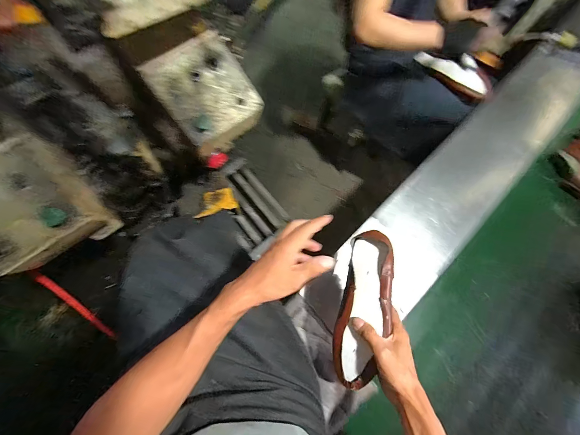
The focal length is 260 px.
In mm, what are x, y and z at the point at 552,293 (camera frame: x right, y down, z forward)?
(774, 225, 756)

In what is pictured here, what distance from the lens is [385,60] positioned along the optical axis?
1038mm

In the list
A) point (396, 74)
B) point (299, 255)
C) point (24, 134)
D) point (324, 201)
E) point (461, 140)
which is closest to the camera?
point (299, 255)

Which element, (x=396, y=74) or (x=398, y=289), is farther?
(x=396, y=74)

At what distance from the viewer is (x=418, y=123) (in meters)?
1.112

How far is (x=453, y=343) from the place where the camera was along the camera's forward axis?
0.671m

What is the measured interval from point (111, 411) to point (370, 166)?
4.429 ft

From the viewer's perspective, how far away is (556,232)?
859 millimetres

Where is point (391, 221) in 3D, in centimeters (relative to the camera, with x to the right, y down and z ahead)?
(27.3, 1.0, 69.3)

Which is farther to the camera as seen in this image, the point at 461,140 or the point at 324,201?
the point at 324,201

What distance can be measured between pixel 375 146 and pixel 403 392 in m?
1.133

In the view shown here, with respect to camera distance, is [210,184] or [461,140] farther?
[210,184]

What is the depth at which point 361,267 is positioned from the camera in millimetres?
465

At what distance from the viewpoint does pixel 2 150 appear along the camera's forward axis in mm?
582

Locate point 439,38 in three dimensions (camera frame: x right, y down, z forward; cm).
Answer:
(43.2, -51.8, 74.3)

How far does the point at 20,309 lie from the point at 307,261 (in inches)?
45.83

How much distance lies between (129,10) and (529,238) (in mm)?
1336

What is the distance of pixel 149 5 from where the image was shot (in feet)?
1.670

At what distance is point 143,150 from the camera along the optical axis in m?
0.954

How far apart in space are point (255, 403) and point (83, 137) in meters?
0.853

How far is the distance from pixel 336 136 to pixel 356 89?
0.273 metres

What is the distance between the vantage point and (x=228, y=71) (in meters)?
0.729

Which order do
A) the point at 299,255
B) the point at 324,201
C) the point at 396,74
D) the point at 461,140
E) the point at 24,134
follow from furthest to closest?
1. the point at 324,201
2. the point at 396,74
3. the point at 461,140
4. the point at 24,134
5. the point at 299,255
